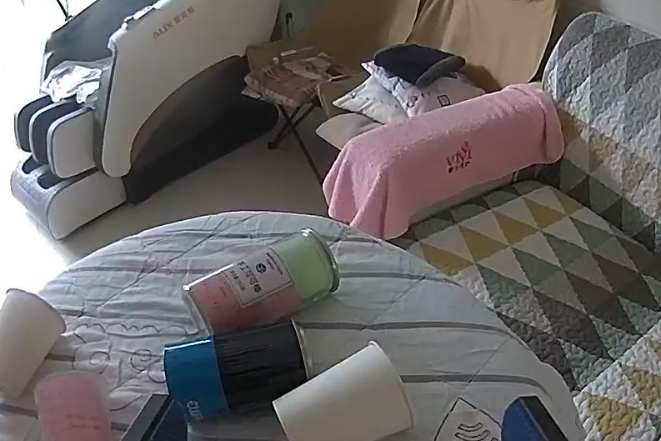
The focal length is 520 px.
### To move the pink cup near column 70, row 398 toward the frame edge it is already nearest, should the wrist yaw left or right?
right

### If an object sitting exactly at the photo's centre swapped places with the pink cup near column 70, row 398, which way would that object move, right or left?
left

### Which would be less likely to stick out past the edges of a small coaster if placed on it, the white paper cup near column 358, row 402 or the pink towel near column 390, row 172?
the white paper cup

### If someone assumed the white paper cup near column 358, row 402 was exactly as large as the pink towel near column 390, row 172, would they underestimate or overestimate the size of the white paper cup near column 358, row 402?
overestimate

